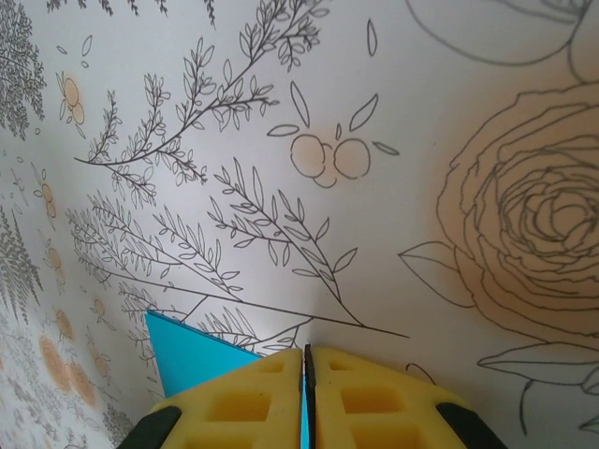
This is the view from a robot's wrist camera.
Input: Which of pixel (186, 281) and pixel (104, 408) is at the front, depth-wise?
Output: Pixel (186, 281).
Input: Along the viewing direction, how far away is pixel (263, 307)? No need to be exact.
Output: Approx. 10 centimetres.
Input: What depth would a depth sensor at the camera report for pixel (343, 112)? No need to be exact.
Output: Approx. 7 centimetres.
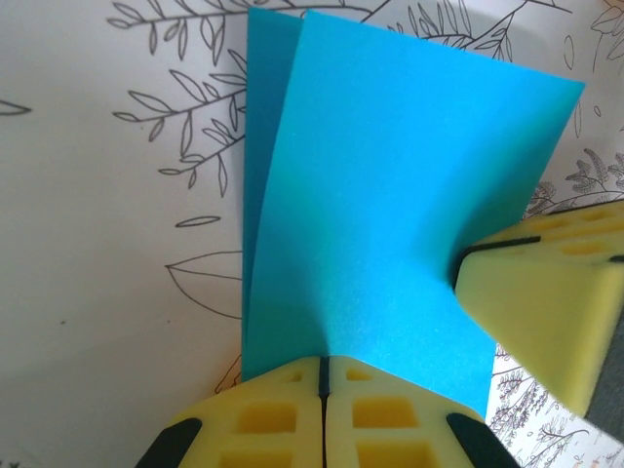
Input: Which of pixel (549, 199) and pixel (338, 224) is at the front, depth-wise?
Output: Pixel (338, 224).
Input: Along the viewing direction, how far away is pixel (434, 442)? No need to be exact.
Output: Approx. 6 centimetres.
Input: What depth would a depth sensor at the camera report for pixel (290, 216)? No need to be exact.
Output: Approx. 8 centimetres.
